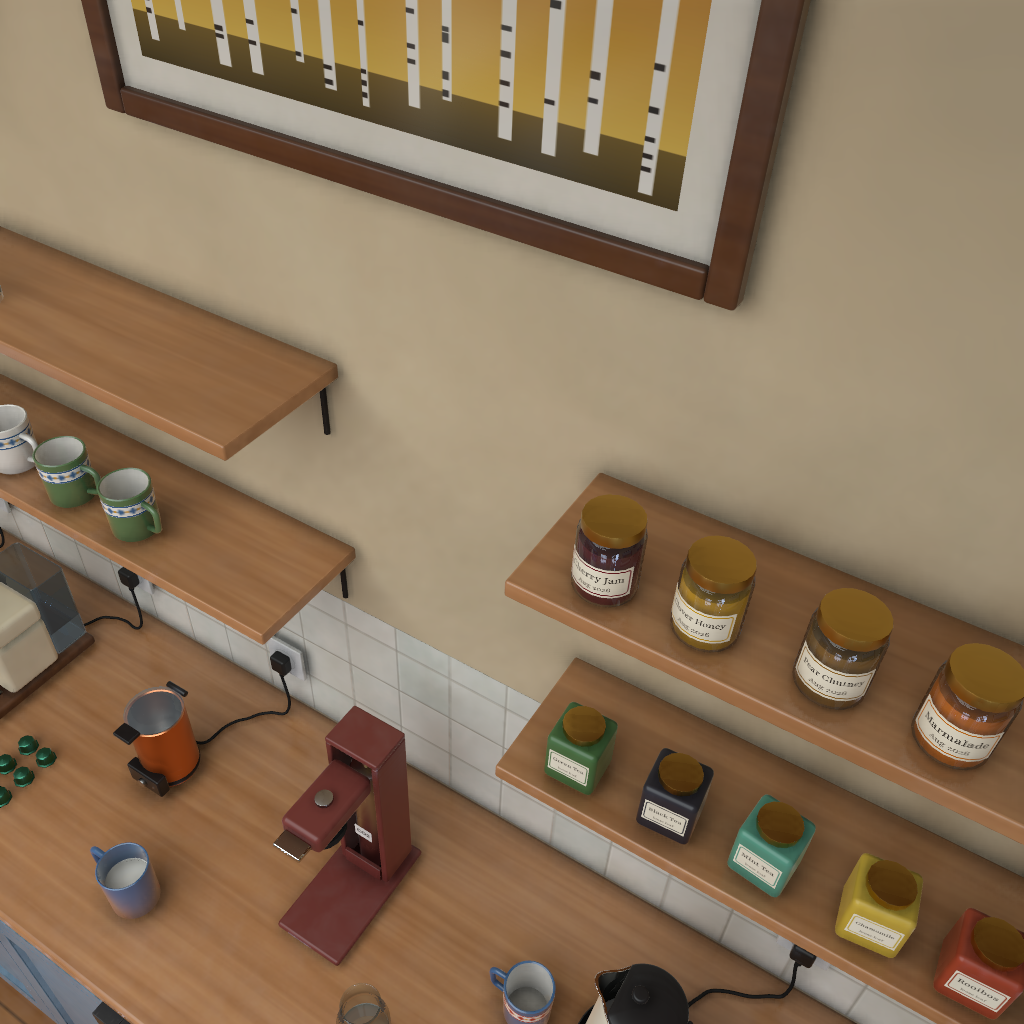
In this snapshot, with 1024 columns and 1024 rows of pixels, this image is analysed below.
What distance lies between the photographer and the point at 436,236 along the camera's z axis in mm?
1105

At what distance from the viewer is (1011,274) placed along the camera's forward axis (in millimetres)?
803

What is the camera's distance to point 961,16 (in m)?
0.72

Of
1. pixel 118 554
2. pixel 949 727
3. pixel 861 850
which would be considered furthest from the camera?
pixel 118 554

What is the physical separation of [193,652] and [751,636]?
56.15 inches

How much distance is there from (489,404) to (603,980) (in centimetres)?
84.8

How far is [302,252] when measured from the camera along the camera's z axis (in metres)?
1.24

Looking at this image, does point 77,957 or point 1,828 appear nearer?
point 77,957

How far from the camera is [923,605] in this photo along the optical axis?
1034 millimetres

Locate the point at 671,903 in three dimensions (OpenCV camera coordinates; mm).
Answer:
(272, 669, 1668)

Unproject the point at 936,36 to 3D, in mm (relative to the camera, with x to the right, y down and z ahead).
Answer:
(320, -358, 735)

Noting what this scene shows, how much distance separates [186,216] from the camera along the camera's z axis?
131.6 cm

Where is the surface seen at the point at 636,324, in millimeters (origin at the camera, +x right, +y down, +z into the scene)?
(131, -197, 1029)

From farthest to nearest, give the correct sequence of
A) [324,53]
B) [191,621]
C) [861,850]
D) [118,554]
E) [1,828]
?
[191,621], [1,828], [118,554], [861,850], [324,53]

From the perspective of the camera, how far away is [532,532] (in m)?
1.31

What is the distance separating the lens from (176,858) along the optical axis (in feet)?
5.68

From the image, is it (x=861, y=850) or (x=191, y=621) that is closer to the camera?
(x=861, y=850)

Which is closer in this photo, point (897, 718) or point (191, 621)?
point (897, 718)

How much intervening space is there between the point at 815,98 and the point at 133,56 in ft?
2.70

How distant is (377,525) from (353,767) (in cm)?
39.0

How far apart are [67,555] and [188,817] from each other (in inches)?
29.36

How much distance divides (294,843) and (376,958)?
0.33m

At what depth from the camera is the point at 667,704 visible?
1.36 metres
